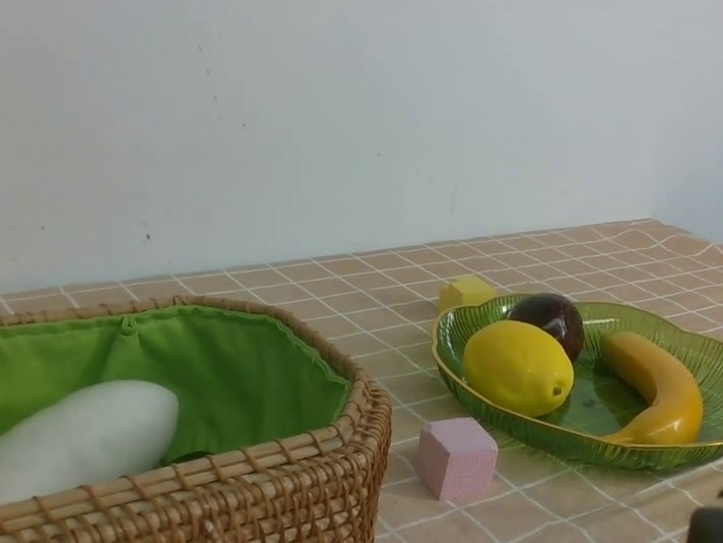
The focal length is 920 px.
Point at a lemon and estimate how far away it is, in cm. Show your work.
Position in the image: (518, 368)
Endpoints: (464, 349), (572, 385)
Span in the image = √((572 - 464)² + (385 - 349)²) = 114 px
Real span ≈ 7.8 cm
Depth = focal length · real span / span in the image = 920 · 7.8 / 114 = 62.9 cm
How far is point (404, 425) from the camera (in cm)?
64.1
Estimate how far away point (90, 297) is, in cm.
78.9
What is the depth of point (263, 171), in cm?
87.6
